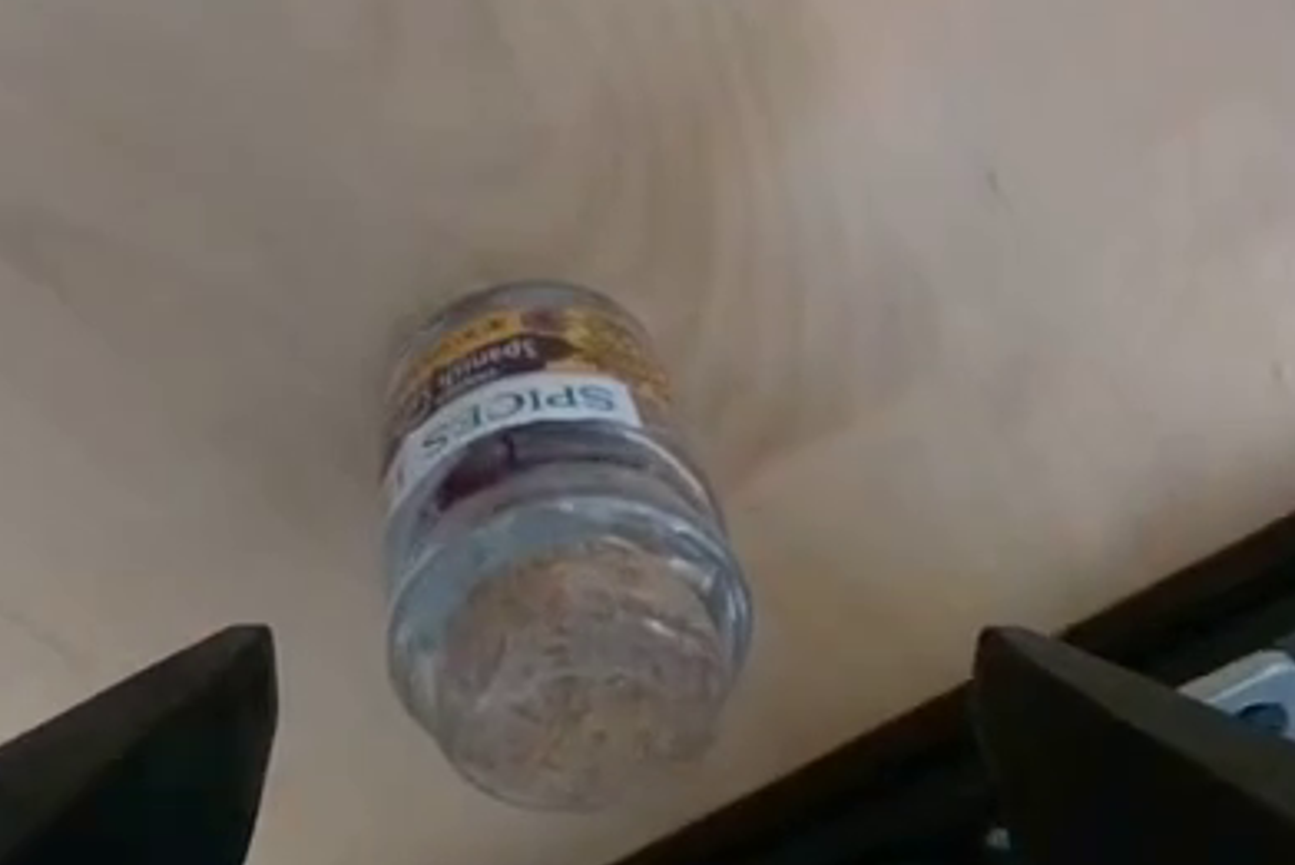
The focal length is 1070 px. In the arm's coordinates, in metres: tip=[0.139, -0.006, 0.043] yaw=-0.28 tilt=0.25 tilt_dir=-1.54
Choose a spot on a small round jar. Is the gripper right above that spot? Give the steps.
Small round jar: pixel (554, 531)
Where the gripper would land: (626, 659)
Gap right in the picture ≈ -0.007 m
Gap up in the picture ≈ 0.015 m
Picture right, in the arm's axes = (cos(yaw), sin(yaw)) = (cos(-0.28), sin(-0.28)) = (0.961, -0.276)
Picture up, in the arm's axes = (-sin(yaw), cos(yaw)) = (0.276, 0.961)
Move = gap right * picture right + gap up * picture up = -0.007 * (0.961, -0.276) + 0.015 * (0.276, 0.961) = (-0.003, 0.016) m
Goal = tip + move = (0.139, -0.006) + (-0.003, 0.016) = (0.136, 0.010) m
Length of the move = sqrt((-0.003)^2 + 0.016^2) = 0.016 m
Lined up (within 0.02 m)? 0.016 < 0.02, so yes
